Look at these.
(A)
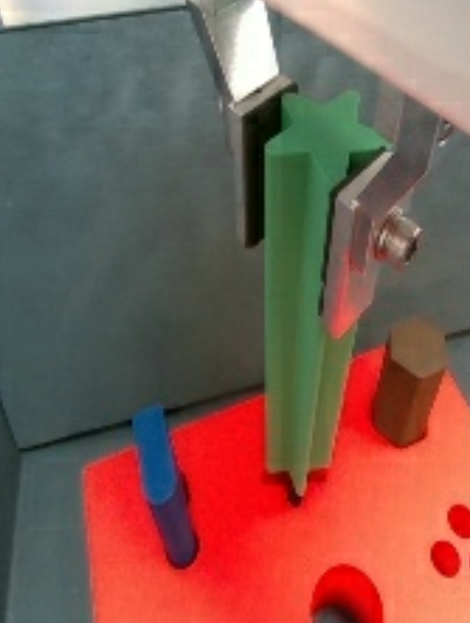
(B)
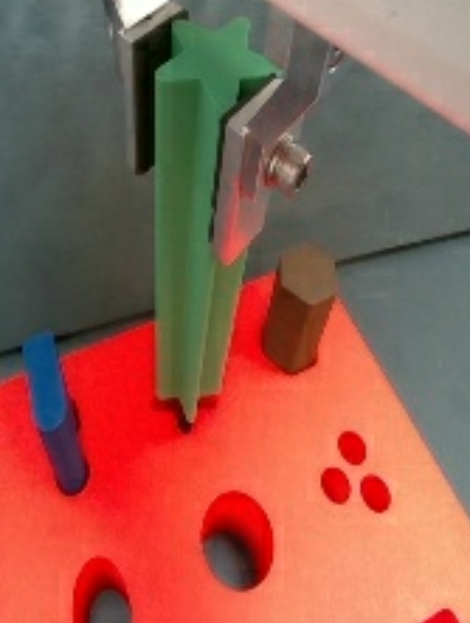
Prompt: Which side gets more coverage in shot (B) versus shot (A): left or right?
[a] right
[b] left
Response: a

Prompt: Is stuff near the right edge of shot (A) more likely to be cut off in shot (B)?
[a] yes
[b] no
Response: b

